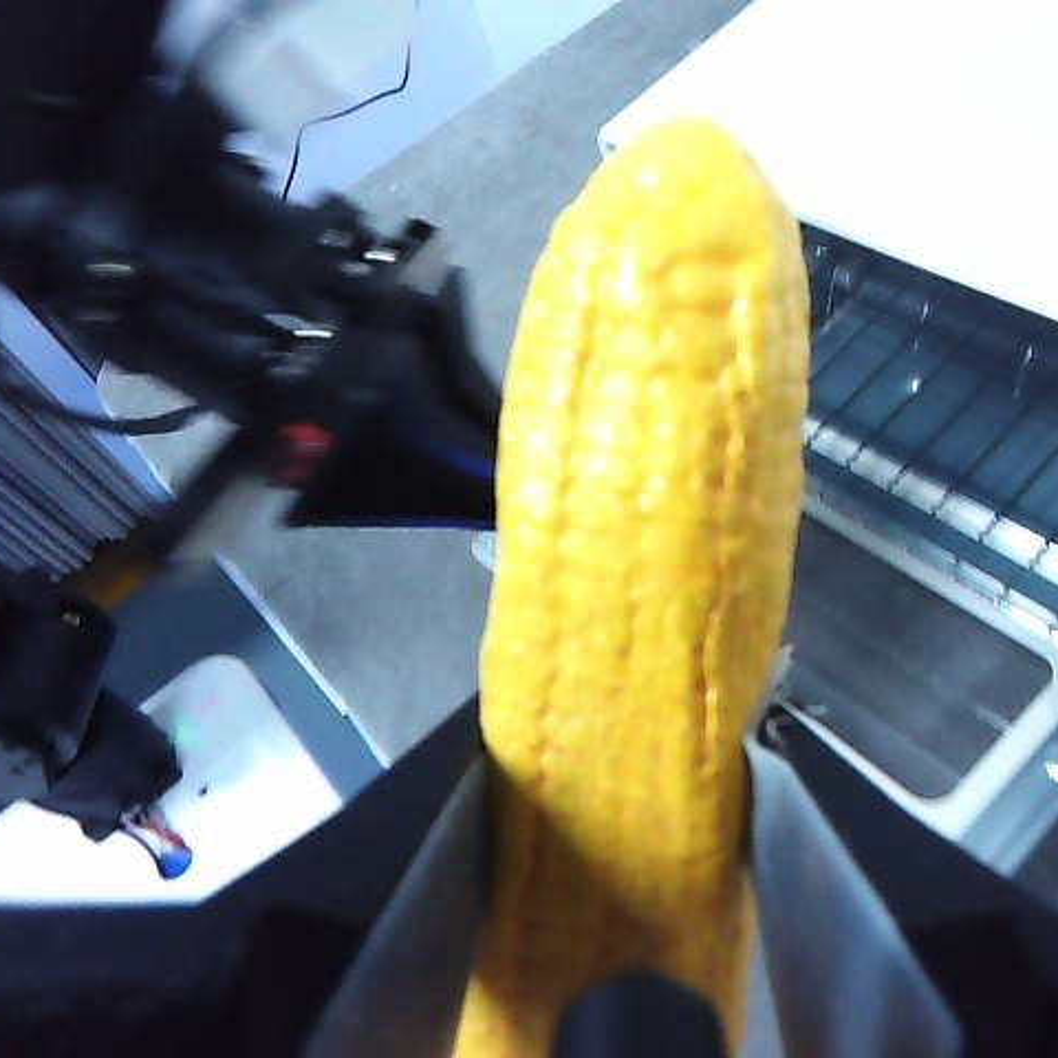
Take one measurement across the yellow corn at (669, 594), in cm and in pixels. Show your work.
Actual span ≈ 3.3 cm
Edge pixels: (493, 580), (788, 605)
Span in the image = √((788 - 493)² + (605 - 580)²) = 296 px
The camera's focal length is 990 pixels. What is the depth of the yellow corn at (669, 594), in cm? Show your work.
Depth = focal length · actual span / span in the image = 990 · 3.3 / 296 = 11.0 cm
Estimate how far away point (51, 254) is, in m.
0.24
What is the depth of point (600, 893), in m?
0.11
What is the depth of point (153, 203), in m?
0.24
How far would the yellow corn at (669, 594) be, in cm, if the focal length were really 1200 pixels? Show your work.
Depth = focal length · actual span / span in the image = 1200 · 3.3 / 296 = 13.4 cm
